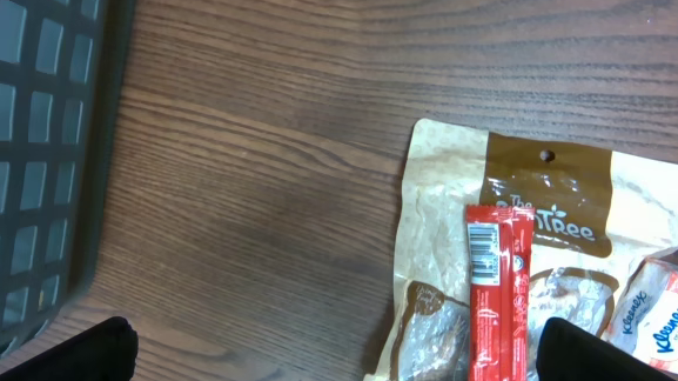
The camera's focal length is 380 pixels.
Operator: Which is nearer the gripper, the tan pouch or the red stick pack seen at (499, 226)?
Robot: The red stick pack
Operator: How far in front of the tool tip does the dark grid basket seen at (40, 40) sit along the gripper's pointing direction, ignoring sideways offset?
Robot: 131 mm
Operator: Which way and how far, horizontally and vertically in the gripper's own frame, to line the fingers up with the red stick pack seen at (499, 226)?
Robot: 91 mm right; 28 mm down
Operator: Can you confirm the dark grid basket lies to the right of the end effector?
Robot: No
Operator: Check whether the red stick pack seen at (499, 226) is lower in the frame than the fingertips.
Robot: No
